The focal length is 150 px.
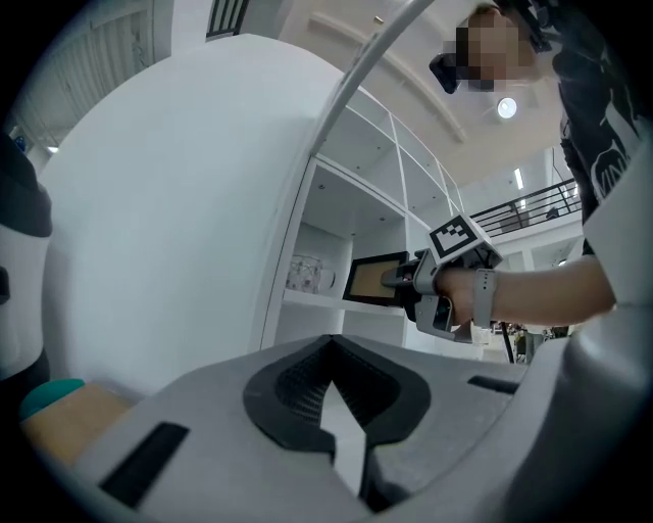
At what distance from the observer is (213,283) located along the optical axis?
34.6cm

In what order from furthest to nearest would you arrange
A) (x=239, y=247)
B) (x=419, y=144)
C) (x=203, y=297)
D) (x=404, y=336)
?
1. (x=419, y=144)
2. (x=239, y=247)
3. (x=203, y=297)
4. (x=404, y=336)

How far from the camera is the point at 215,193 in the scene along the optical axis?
0.384m

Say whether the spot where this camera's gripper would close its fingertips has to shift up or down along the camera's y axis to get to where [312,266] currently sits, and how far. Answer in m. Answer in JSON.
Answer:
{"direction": "up", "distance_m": 0.042}

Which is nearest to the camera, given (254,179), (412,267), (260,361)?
(260,361)

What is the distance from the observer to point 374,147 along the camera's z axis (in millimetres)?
499

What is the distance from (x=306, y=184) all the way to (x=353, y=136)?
0.422 m

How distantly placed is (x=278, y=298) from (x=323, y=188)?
25.2 cm

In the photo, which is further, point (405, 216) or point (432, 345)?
point (432, 345)

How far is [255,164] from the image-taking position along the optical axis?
0.460 meters

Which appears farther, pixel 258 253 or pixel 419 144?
pixel 419 144

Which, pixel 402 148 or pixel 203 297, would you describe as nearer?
pixel 203 297

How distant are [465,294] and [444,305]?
3.2 cm

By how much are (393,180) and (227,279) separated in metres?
0.571

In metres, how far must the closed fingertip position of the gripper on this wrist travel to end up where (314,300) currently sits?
0.109

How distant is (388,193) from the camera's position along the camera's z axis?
447 millimetres

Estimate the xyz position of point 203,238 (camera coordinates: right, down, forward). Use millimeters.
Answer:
(-337, -60, 351)

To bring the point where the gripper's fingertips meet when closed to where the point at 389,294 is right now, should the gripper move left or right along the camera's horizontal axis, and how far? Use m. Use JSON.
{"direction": "right", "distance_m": 0.109}

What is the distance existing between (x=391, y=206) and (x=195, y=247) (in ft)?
1.692

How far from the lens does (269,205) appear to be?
45.9 cm

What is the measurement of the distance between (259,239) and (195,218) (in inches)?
7.84

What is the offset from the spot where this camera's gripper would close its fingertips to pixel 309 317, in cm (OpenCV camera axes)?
(-6.2, 11.7, 33.6)

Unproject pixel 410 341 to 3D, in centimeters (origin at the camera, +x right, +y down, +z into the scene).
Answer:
(41.3, 40.3, 66.2)

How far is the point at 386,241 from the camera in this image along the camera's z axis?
0.408 meters

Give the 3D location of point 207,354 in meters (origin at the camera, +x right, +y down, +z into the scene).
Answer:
(-0.306, 0.241, 0.299)

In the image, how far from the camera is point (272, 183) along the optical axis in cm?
47.7

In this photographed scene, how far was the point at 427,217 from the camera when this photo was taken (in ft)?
2.368
